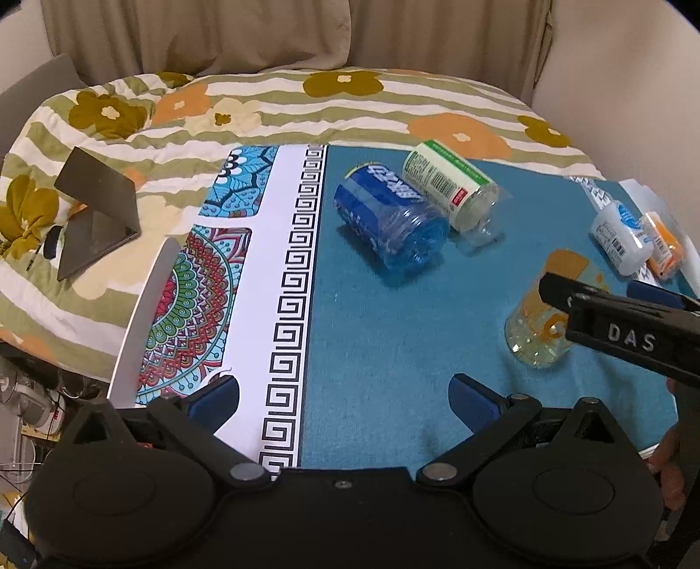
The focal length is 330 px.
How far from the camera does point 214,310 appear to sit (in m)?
0.255

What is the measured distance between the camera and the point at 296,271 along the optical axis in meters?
0.278

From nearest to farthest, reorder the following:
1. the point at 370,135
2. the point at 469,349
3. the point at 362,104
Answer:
the point at 469,349
the point at 370,135
the point at 362,104

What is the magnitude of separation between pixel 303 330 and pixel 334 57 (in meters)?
1.219

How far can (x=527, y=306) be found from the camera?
21.3 centimetres

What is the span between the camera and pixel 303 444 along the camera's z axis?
20.1 centimetres

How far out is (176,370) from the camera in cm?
21.9

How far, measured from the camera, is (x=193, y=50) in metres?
1.013

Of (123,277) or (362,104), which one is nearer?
(123,277)

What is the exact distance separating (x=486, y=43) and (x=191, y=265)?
1563mm

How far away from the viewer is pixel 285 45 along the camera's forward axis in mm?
1005

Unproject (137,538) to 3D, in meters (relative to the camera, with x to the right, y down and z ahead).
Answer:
(-0.034, 0.039, 0.035)

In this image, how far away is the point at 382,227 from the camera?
0.242m

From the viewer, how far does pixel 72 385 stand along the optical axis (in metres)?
0.642

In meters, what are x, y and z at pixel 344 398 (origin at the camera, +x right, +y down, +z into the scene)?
(0.001, 0.066, 0.220)

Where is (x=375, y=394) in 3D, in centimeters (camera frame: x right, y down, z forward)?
(2.2, 6.4, 22.2)

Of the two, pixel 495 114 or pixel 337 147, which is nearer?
pixel 337 147

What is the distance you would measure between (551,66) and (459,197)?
138.8 centimetres

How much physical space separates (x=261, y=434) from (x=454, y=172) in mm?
271

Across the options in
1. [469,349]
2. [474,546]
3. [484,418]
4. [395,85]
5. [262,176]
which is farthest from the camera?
[395,85]

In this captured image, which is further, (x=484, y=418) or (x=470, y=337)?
(x=470, y=337)

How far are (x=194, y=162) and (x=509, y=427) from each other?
83.0 cm

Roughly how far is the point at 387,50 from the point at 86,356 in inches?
59.33
